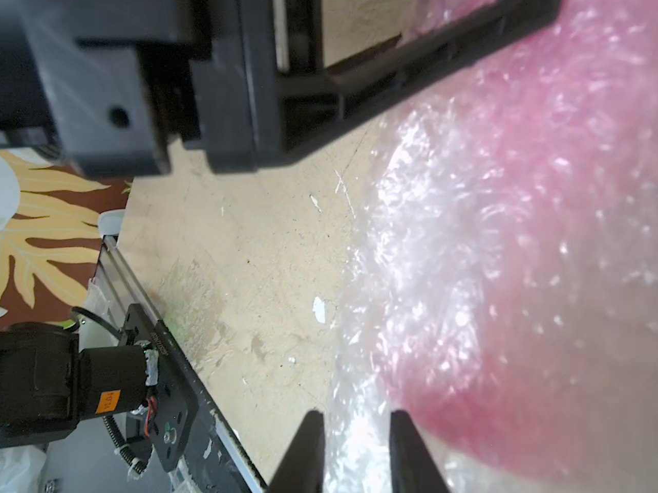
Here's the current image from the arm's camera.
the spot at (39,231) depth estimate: 55.3 cm
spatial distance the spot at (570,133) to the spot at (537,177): 1.2 cm
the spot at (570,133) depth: 7.7 cm
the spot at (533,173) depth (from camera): 8.2 cm
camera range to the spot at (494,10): 7.6 cm
